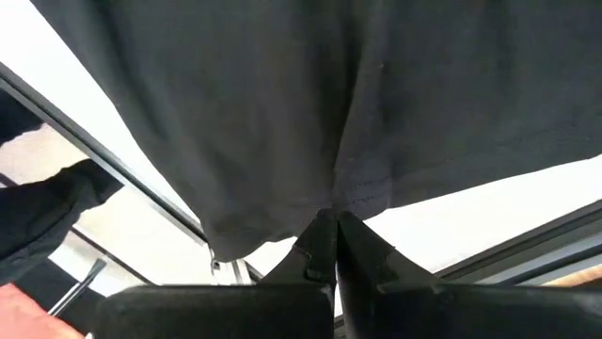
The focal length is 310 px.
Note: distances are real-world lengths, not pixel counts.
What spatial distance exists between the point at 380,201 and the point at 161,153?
0.12 m

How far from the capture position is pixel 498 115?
0.445ft

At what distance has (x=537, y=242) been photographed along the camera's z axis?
167 mm

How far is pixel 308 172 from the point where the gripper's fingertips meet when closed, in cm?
5.1

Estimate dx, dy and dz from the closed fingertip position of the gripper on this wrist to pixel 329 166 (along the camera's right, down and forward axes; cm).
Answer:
(0.3, -2.1, 4.6)

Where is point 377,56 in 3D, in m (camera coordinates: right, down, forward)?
(0.032, -0.049, 0.130)

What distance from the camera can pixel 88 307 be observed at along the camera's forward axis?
1690 millimetres

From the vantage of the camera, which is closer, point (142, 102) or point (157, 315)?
point (157, 315)

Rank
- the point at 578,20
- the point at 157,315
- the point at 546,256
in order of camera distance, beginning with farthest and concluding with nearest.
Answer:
1. the point at 546,256
2. the point at 578,20
3. the point at 157,315

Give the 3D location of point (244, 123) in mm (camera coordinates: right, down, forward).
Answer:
(-29, -24, 154)

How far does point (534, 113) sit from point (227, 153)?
0.15 m

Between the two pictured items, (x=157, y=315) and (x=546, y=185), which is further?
(x=546, y=185)

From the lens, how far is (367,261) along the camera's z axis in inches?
2.68

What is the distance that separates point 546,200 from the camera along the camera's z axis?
0.519ft

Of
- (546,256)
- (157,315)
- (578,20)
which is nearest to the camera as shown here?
(157,315)

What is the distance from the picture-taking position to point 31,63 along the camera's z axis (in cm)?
17.1

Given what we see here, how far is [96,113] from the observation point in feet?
0.59

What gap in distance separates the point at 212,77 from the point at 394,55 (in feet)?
0.28

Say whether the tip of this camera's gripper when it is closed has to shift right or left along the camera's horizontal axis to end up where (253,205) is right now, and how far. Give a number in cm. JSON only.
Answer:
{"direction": "left", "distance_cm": 3.8}

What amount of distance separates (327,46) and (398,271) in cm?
10.0

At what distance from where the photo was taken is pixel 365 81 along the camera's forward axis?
0.439 ft

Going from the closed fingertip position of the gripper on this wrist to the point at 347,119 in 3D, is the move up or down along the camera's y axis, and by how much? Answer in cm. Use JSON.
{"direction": "up", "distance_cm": 4.3}

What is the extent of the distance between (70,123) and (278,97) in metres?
0.14

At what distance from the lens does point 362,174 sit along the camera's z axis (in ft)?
0.51

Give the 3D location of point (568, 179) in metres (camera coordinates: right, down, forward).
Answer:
(0.133, 0.004, 0.150)

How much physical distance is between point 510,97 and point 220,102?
13.2cm
